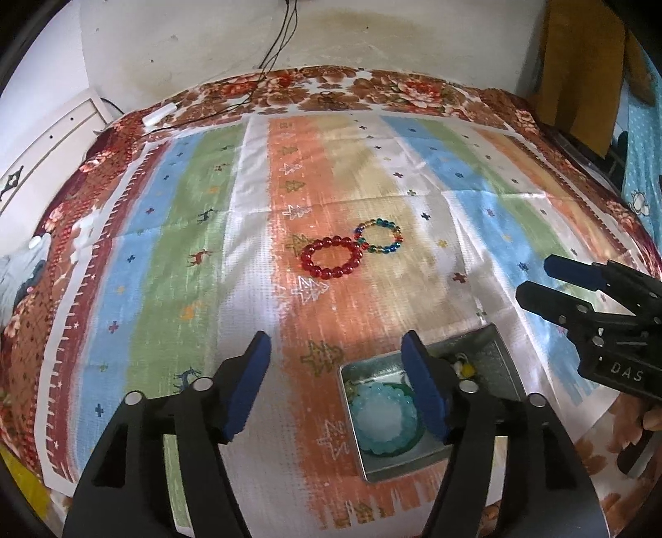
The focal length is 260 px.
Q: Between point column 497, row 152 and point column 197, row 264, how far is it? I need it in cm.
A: Approx. 79.9 cm
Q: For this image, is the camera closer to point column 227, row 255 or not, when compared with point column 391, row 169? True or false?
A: True
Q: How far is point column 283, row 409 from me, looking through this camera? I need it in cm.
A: Approx. 20.3 cm
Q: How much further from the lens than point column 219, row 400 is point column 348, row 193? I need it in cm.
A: Approx. 32.5 cm
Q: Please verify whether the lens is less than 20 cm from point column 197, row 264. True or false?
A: False
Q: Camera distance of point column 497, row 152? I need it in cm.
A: Approx. 58.2 cm
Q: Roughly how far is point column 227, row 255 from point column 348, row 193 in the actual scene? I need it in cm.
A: Approx. 21.1 cm
